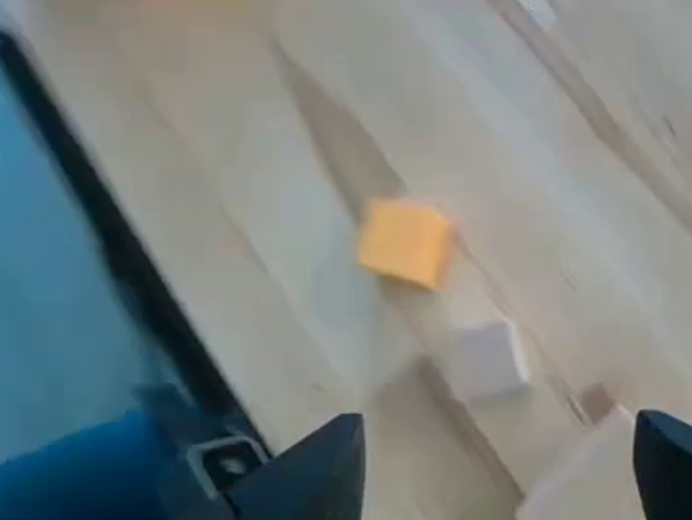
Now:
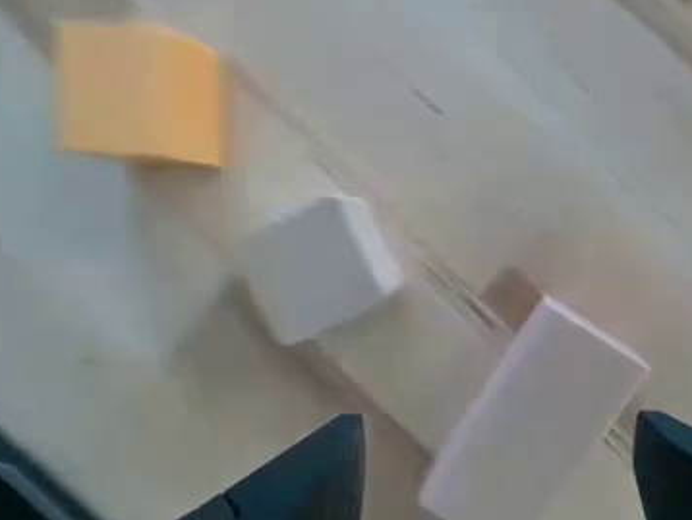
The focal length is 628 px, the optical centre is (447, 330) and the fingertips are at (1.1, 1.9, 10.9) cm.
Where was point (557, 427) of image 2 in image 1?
[612, 488]
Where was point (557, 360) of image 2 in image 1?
[619, 445]
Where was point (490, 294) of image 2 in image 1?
[582, 397]
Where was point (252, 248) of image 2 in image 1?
[451, 341]
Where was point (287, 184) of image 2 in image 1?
[473, 307]
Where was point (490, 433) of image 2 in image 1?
[567, 483]
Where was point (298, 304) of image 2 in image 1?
[469, 378]
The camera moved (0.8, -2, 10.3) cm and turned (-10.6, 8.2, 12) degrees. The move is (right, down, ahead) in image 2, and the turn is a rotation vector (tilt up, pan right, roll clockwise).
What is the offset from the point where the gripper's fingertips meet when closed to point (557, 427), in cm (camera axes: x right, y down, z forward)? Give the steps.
In image 1: (612, 488)
Lens distortion: small
Without the rotation = (612, 488) rotated by (10.6, -8.2, -12) degrees = (532, 340)
Shift in y = 340 - 427 = -87 px
Pixels from centre = 340 - 330 = 10 px
Depth = (focal length * move down - pixels from centre * move ahead) / shift = (628 * (-2) - 10 * 10.3) / (-87) = (-1256 - 103) / (-87) = -1359 / (-87) = 15.6 cm
Right of the camera = (x - centre x) * depth / focal length = (557 - 447) * 15.6 / 628 = 2.7 cm
Down from the camera = (y - centre y) * depth / focal length = (427 - 330) * 15.6 / 628 = 2.4 cm
Offset = (right, down, depth) - fingertips = (2.7, 2.4, 15.6) - (1.1, 1.9, 10.9) = (1.6, 0.5, 4.7) cm
Between the fingers? no
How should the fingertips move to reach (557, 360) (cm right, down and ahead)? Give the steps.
In image 1: (619, 445)
Lens distortion: small
Without the rotation = (619, 445) rotated by (10.6, -8.2, -12) degrees = (532, 299)
Shift in y = 299 - 360 = -61 px
Pixels from centre = 299 - 330 = -31 px
Depth = (focal length * move down - pixels from centre * move ahead) / shift = (628 * (-2) - (-31) * 10.3) / (-61) = (-1256 - (-319.3)) / (-61) = -936.7 / (-61) = 15.4 cm
Right of the camera = (x - centre x) * depth / focal length = (557 - 447) * 15.4 / 628 = 2.7 cm
Down from the camera = (y - centre y) * depth / focal length = (360 - 330) * 15.4 / 628 = 0.7 cm
Offset = (right, down, depth) - fingertips = (2.7, 0.7, 15.4) - (1.1, 1.9, 10.9) = (1.6, -1.2, 4.5) cm
Between the fingers? no
